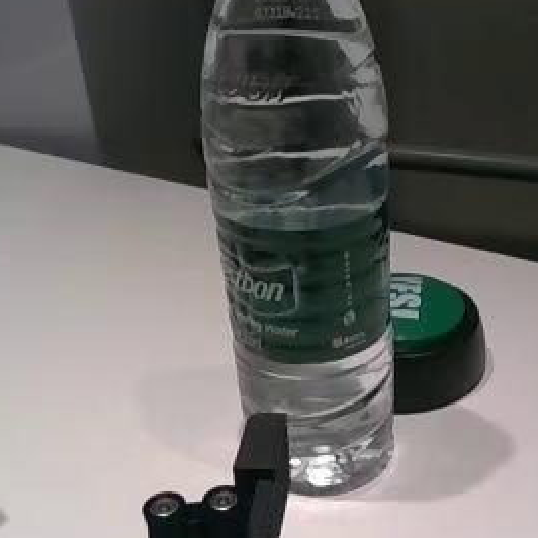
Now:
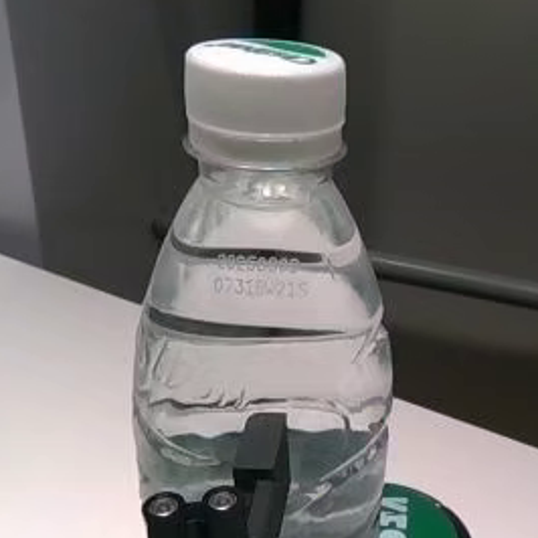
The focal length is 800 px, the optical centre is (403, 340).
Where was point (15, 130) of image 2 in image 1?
[68, 45]
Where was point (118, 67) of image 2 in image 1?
out of view
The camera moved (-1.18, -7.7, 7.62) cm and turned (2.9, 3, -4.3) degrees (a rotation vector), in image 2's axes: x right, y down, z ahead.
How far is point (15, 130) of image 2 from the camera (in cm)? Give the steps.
In image 1: (68, 45)
Lens distortion: small
Corrected for the turn = (68, 45) rotated by (-2.9, -3, 4.3) degrees = (46, 58)
Disparity in y = 58 - 130 = -72 px
Pixels from centre = 58 - 340 = -282 px
Depth = (focal length * move down - pixels from centre * move ahead) / disparity = (800 * (-7.7) - (-282) * 7.62) / (-72) = (-6160 - (-2148.84)) / (-72) = -4011.16 / (-72) = 55.7 cm
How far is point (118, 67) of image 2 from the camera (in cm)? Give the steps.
In image 1: out of view, so can't triangulate
Estimated depth ≈ 64.6 cm
